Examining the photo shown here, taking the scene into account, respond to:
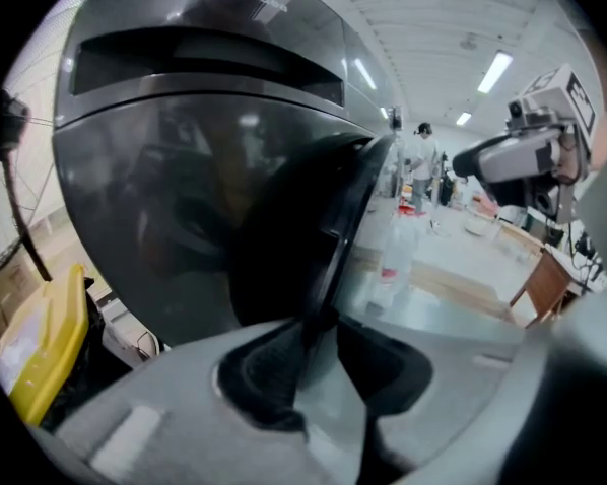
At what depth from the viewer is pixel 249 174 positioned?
0.288 ft

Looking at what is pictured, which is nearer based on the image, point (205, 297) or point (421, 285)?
point (205, 297)

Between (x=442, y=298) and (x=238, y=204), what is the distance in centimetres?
135.9

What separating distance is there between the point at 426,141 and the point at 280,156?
2.672 meters

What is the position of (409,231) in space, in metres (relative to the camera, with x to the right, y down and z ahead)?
(0.443, -0.045, 0.555)

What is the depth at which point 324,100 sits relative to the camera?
0.101 metres

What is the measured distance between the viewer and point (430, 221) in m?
2.161

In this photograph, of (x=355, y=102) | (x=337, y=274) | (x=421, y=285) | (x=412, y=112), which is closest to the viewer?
(x=337, y=274)

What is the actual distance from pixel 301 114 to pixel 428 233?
2.675m

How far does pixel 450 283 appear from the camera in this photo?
0.955 meters

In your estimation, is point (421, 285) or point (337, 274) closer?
point (337, 274)

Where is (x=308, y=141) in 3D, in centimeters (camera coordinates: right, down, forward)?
(0.2, -8.1, 10.9)

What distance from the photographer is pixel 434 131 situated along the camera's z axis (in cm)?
260.2

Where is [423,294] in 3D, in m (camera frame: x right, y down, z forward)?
(0.882, 0.394, 0.907)

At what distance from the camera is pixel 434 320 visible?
0.704 metres

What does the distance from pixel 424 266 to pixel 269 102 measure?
5.505 feet

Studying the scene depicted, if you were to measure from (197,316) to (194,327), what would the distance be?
0.037ft

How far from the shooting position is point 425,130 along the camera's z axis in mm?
1460

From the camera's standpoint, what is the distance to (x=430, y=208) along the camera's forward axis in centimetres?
208.5

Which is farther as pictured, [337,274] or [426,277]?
[426,277]

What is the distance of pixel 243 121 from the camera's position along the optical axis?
7.1cm

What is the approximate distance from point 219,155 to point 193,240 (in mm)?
49

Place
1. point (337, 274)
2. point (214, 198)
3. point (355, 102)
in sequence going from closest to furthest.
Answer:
point (214, 198), point (337, 274), point (355, 102)
